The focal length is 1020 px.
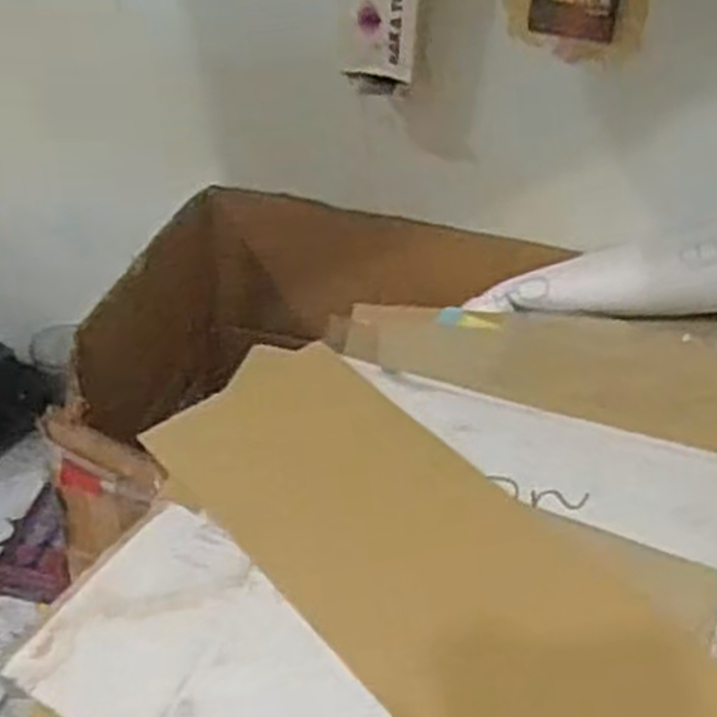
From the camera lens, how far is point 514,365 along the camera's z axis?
691 mm

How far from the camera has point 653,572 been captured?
0.550 metres

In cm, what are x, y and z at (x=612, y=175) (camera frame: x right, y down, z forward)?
(18.1, -13.0, 73.3)

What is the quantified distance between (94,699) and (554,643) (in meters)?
0.235

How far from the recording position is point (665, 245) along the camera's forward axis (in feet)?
2.421

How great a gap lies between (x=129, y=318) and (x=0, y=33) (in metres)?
0.397

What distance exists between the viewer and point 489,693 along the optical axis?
51.1 centimetres

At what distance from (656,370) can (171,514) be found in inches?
13.38

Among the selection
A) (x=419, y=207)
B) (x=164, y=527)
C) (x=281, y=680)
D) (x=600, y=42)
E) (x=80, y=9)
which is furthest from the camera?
(x=80, y=9)

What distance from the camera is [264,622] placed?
0.533 m

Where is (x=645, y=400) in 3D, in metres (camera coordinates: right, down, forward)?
(0.194, 0.028, 0.688)

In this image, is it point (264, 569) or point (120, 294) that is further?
point (120, 294)

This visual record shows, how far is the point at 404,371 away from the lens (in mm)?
689

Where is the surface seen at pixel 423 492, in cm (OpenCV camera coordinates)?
(3.8, 7.7, 58.2)

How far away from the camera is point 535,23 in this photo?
697 millimetres

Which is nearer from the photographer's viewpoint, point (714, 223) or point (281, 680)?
point (281, 680)

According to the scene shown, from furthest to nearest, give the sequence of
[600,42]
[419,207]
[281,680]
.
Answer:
[419,207] → [600,42] → [281,680]

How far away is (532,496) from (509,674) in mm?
114

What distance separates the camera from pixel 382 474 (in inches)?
23.34

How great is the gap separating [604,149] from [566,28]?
0.087m

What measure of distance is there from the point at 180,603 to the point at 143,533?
0.172 ft

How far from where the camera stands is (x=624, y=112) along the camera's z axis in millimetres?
709

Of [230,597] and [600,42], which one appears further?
[600,42]
